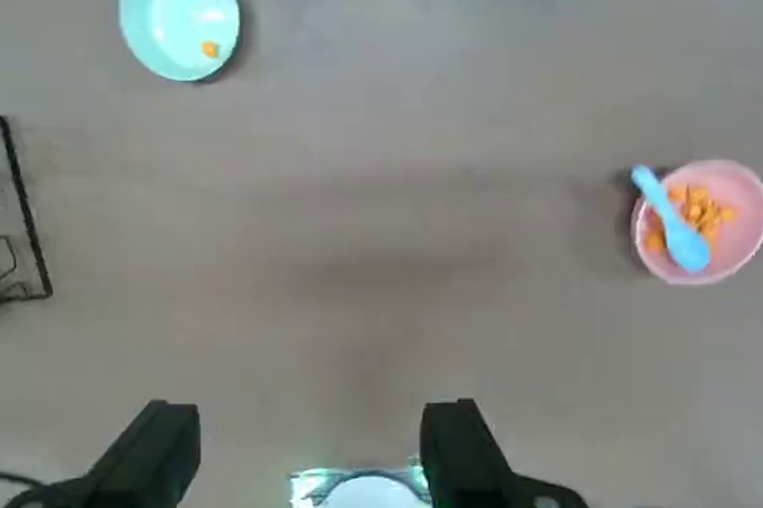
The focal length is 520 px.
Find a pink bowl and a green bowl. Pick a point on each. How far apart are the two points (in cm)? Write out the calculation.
Pink bowl: at (735, 186), depth ~ 55.7 cm
Green bowl: at (169, 19), depth ~ 55.2 cm
Difference across the image ~ 63.3 cm
Depth difference = 55.7 - 55.2 = 0.5 cm
Straight-line distance = sqrt(difference across the image**2 + depth difference**2) = sqrt(63.3**2 + 0.5**2) = 63.3 cm
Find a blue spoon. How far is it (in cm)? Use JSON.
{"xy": [686, 247], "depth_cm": 57.2}
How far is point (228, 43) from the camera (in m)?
0.555
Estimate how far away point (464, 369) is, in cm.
67.8
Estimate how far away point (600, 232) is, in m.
0.614
